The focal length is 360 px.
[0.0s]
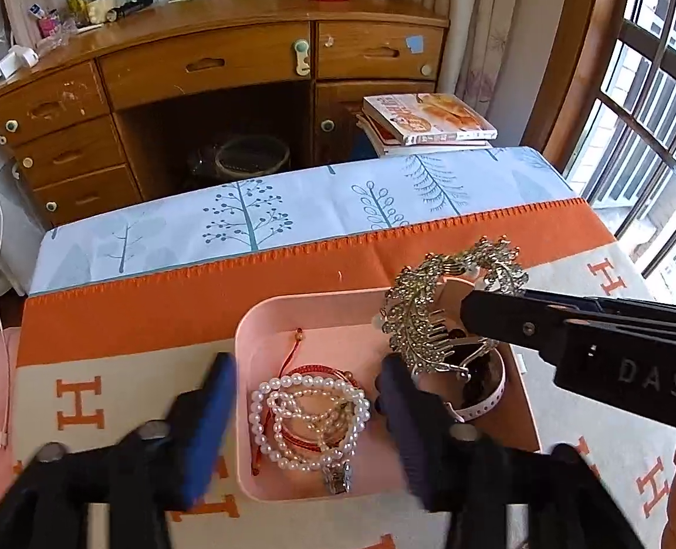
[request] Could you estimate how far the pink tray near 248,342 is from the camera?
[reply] 0.23 m
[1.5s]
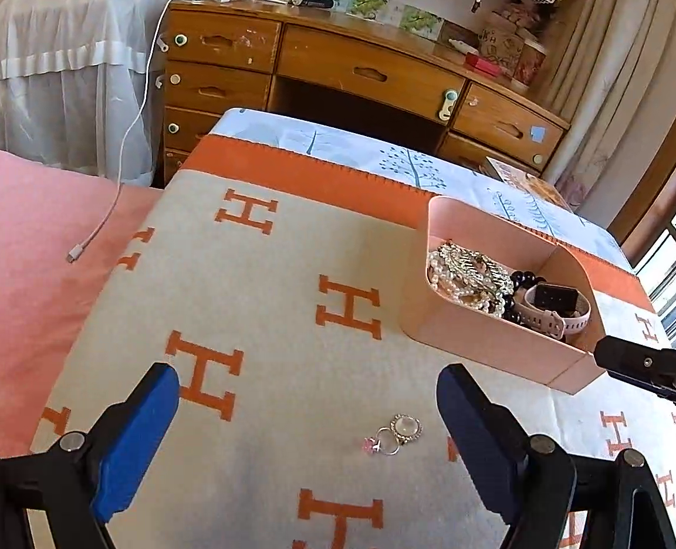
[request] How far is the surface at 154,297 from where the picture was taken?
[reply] 0.21 m
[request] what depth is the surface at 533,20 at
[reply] 0.94 m
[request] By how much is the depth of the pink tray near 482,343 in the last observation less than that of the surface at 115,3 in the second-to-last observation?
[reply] 0.51 m
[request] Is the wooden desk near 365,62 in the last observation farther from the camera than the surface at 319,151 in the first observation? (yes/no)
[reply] No
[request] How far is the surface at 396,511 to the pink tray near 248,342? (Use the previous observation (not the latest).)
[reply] 0.15 m
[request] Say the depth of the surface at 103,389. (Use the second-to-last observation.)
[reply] 0.22 m
